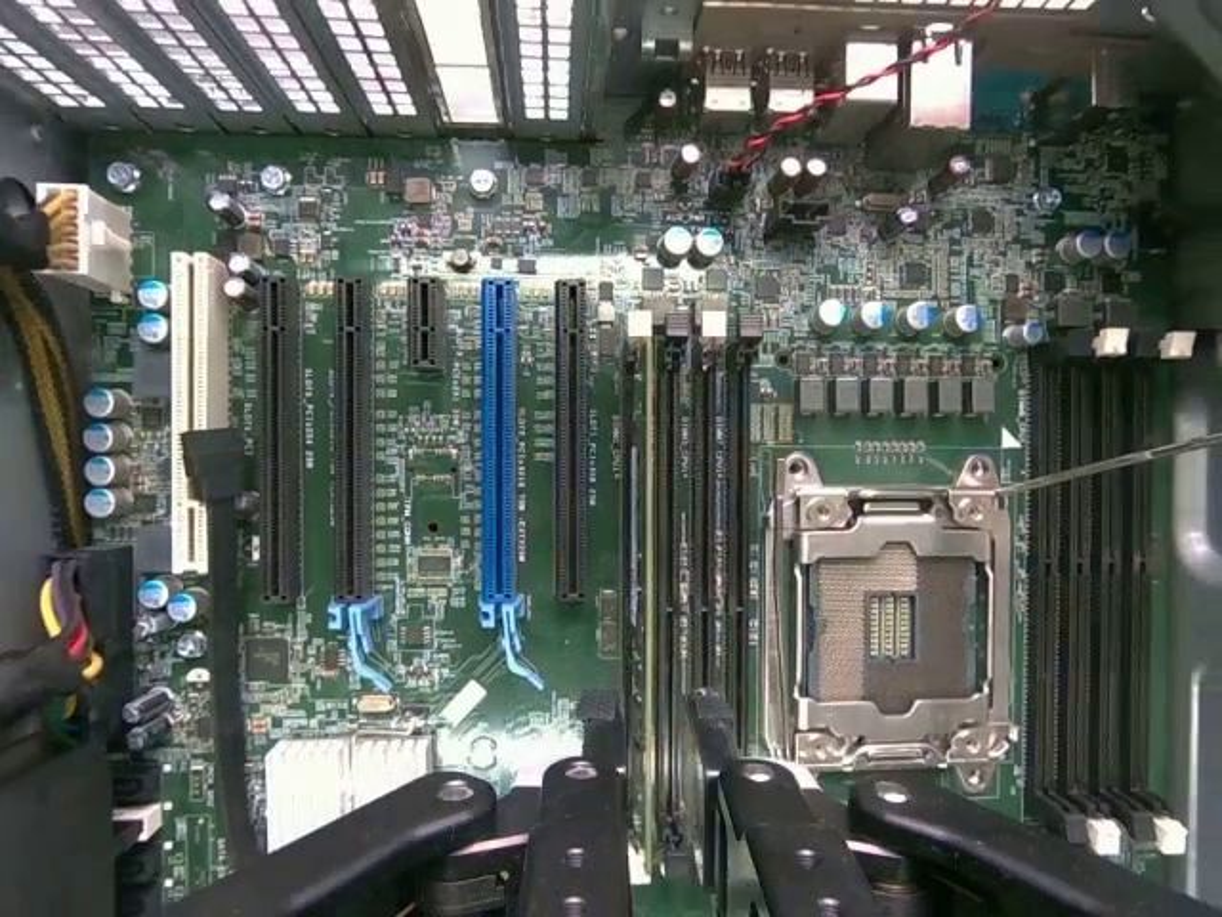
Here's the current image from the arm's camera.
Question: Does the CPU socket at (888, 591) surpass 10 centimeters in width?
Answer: No

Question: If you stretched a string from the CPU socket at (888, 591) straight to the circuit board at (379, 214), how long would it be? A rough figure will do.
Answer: 18 centimeters

